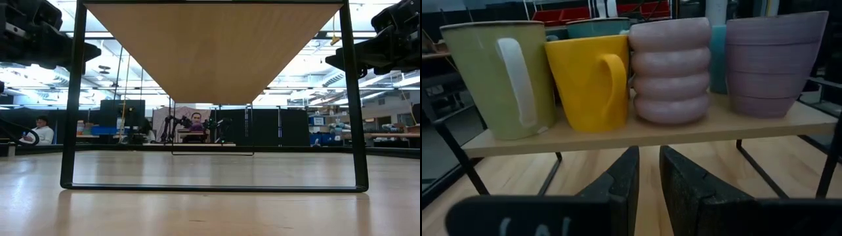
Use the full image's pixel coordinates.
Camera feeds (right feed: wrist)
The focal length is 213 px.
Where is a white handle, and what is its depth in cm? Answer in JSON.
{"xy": [519, 80], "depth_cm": 19.9}
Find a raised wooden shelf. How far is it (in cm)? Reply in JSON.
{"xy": [763, 121], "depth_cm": 23.0}
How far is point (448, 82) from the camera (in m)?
3.577
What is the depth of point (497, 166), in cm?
42.9
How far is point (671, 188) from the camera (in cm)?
8.5
